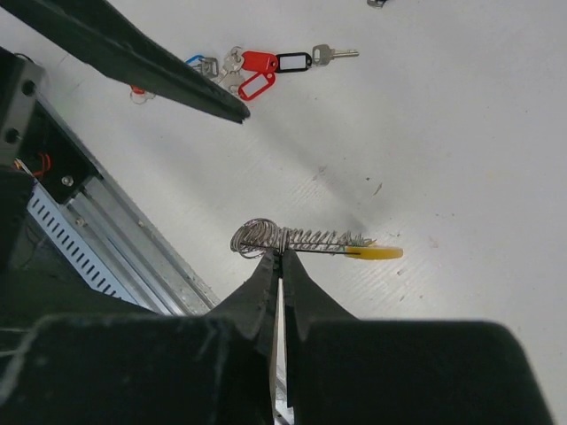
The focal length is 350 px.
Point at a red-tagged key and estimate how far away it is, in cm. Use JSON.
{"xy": [262, 62], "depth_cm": 40.1}
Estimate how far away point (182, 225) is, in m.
0.431
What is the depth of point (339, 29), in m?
0.392
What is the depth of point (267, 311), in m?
0.083
